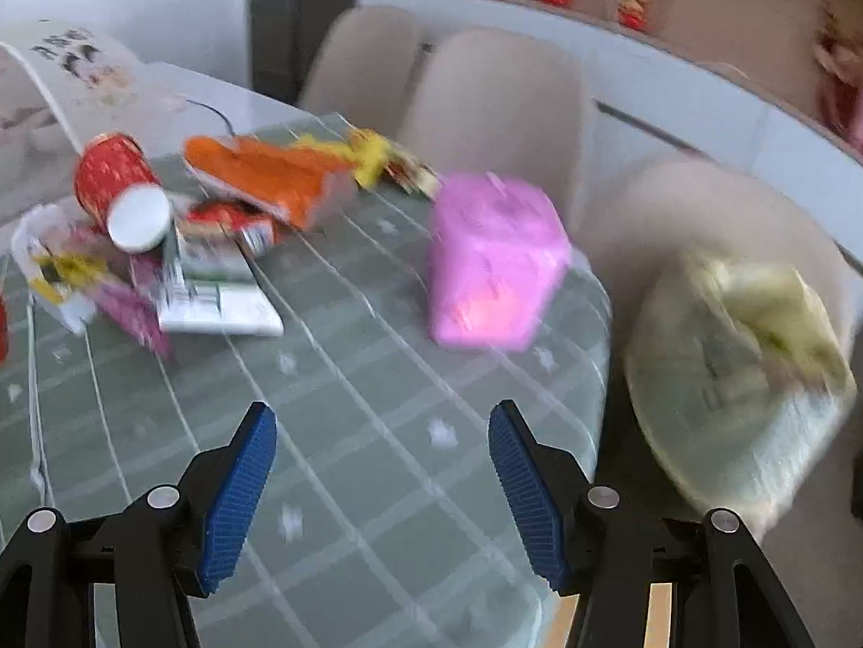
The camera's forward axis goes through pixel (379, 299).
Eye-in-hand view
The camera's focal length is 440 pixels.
Relative to the camera, where is the red paper cup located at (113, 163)? Axes are x right, y down, z forward; units are inches. Answer: (-7.6, -3.9, 10.4)
